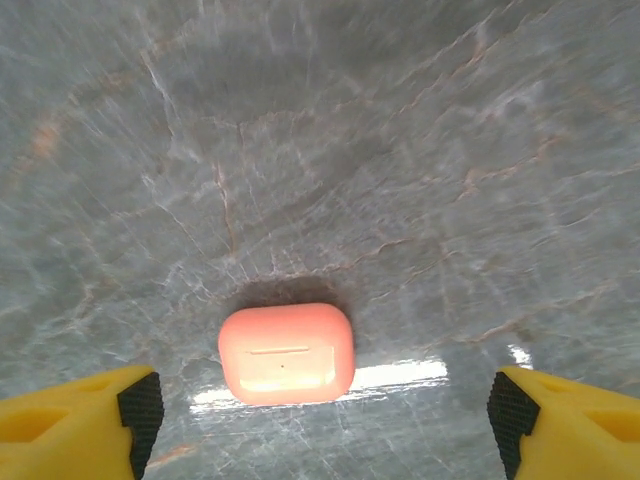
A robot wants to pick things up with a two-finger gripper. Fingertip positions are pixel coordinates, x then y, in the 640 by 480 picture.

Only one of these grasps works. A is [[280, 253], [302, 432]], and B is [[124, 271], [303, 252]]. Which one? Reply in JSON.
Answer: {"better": "A", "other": "misses"}

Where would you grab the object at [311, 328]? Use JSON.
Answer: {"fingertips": [[280, 279], [300, 410]]}

